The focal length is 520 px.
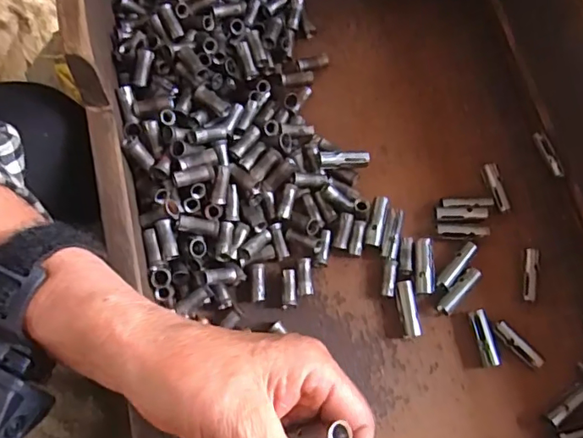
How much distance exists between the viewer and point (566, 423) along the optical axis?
312 mm

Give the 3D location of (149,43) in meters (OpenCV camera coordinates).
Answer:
(-0.098, -0.121, 0.375)

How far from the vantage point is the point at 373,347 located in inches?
13.39

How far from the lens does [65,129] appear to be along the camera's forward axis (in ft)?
1.175

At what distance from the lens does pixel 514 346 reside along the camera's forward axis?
0.335m

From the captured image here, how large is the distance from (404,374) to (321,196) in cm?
13.1

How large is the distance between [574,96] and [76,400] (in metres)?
0.407

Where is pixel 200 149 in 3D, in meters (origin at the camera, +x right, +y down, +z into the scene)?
(-0.059, -0.046, 0.353)

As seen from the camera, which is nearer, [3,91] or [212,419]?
[212,419]

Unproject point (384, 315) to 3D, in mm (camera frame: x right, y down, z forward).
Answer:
(63, 65, 348)

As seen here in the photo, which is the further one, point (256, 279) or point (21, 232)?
point (256, 279)

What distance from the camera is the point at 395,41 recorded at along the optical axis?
427 mm

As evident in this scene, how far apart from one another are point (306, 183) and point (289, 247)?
47mm

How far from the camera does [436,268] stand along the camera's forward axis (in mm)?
356

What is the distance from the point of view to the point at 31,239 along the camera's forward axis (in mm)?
258

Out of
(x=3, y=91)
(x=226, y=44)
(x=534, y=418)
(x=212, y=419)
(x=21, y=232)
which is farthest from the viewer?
(x=226, y=44)

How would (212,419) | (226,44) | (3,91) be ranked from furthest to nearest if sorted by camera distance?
1. (226,44)
2. (3,91)
3. (212,419)

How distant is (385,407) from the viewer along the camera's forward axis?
32.7 centimetres

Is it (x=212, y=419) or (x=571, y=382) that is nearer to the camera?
(x=212, y=419)

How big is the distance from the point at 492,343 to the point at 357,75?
8.91 inches

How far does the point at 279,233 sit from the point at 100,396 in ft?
0.507

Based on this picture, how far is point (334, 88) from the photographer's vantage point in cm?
41.3

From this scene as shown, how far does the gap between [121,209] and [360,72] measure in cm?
21.5
